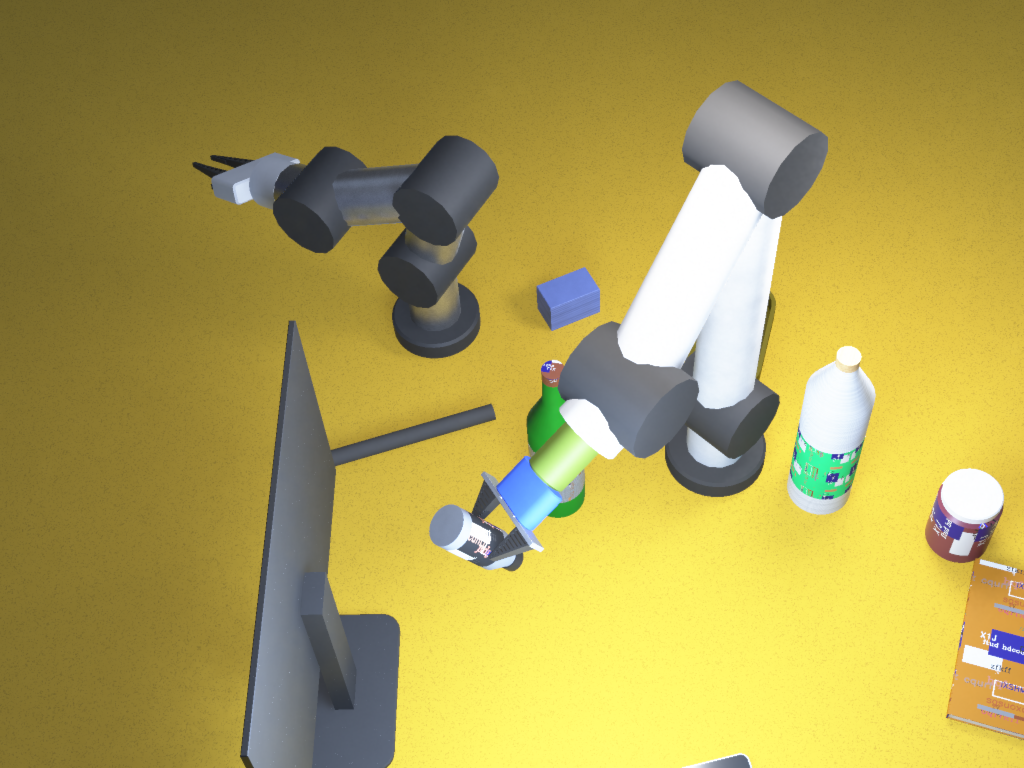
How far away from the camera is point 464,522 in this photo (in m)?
1.641

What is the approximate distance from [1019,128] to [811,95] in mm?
349

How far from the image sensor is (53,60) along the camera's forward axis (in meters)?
2.676

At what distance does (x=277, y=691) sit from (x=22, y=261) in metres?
1.139

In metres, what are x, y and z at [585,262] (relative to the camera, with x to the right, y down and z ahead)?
(0.117, -0.194, 2.333)

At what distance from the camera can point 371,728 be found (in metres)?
1.881

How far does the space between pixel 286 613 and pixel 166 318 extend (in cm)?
84.1

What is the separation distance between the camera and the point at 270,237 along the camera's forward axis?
7.864 ft

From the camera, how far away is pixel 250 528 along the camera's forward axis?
2076 millimetres

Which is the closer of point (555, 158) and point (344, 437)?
point (344, 437)

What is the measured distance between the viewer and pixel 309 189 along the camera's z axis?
2006 millimetres

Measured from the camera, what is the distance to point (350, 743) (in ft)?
6.137

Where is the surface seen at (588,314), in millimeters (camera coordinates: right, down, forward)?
(118, -107, 2264)

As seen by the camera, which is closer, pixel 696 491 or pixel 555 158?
pixel 696 491

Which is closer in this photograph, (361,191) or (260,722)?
(260,722)

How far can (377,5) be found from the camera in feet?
8.930

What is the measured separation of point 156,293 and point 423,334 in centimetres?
45.5

